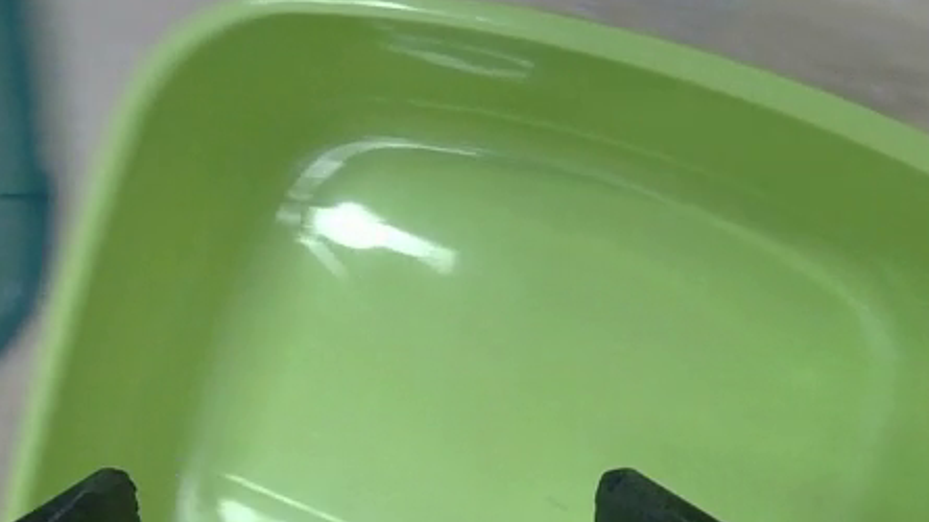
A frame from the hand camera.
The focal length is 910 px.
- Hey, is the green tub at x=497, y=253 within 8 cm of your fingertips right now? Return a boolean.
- false
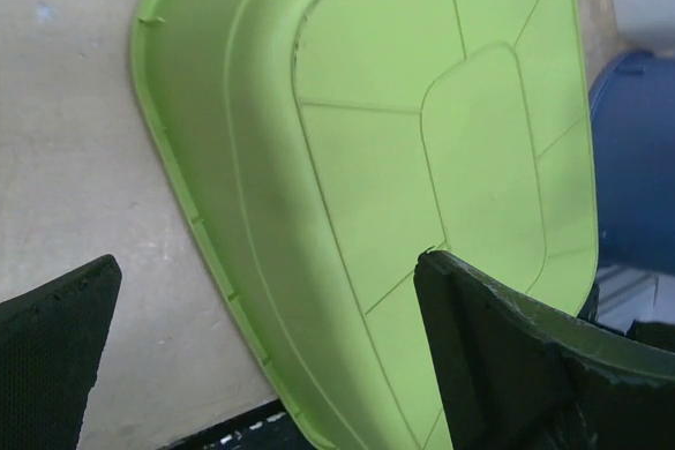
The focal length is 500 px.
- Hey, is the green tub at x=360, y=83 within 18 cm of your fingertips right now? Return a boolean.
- true
